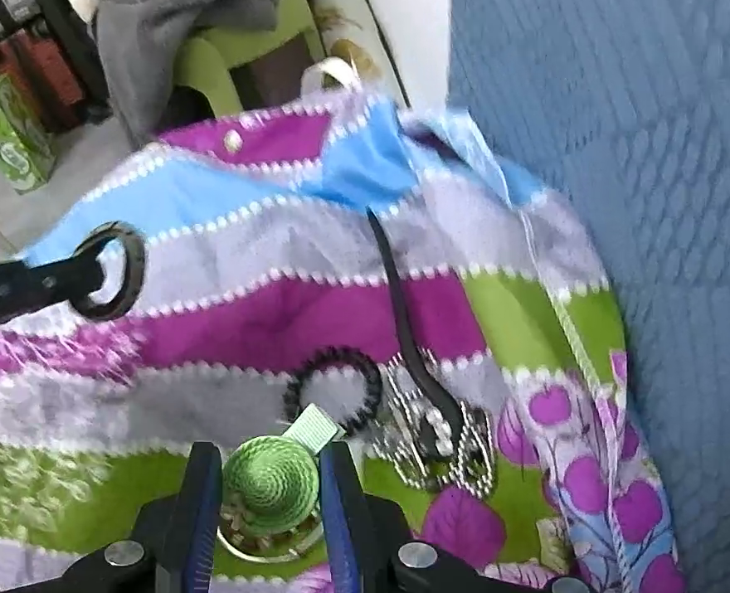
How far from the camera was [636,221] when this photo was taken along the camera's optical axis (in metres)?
0.183

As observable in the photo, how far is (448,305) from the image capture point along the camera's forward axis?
29.0 cm

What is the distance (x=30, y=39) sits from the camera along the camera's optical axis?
119.8 centimetres

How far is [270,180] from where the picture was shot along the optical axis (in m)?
0.364

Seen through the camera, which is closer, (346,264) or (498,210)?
(498,210)

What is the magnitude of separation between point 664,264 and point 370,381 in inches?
6.22

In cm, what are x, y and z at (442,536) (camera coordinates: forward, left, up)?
(20.7, -3.8, -10.4)

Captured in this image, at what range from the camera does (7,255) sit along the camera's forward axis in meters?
0.852

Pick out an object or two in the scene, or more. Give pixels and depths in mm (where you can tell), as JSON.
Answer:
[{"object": "blue quilted headboard", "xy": [722, 105]}, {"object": "small green woven hat ornament", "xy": [270, 483], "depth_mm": 114}, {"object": "metal ring", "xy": [268, 541]}, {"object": "bangle", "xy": [123, 279]}, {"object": "black coil hair tie", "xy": [337, 387]}, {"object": "black strap", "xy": [395, 288], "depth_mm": 289}]

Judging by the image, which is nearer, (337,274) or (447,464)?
(447,464)

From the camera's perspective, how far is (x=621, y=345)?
0.622 feet

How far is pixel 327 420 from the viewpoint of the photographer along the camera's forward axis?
124 millimetres

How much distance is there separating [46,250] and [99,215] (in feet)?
0.196

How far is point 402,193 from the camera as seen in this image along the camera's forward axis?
328 mm

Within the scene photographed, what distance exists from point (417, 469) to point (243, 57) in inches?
23.53

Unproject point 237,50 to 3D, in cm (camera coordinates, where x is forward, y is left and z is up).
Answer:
(61.1, 15.6, 33.3)

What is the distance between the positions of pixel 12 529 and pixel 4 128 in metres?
1.372

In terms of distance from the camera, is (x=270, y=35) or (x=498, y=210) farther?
(x=270, y=35)
